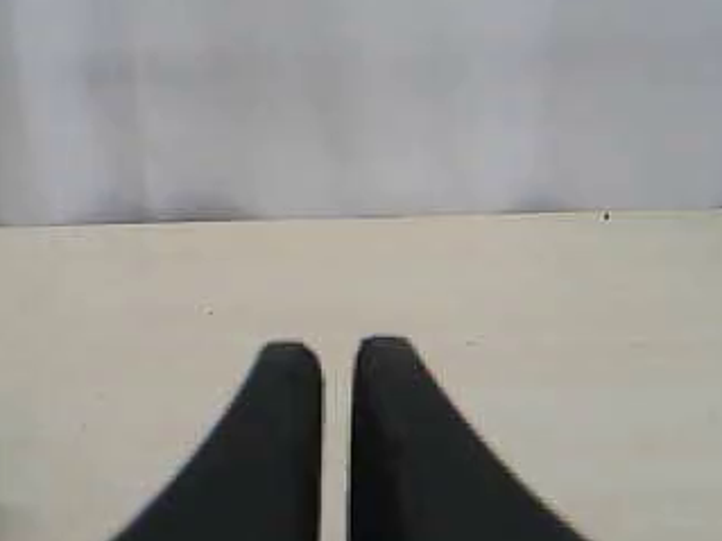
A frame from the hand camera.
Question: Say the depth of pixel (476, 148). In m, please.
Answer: 0.740 m

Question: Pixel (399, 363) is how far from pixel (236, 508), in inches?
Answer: 1.3 in

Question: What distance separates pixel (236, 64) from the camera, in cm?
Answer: 71.6 cm

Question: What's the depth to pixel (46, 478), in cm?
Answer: 50.9 cm

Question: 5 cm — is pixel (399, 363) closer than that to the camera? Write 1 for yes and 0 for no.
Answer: 0

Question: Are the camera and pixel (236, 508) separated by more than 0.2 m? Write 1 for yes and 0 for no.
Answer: 0

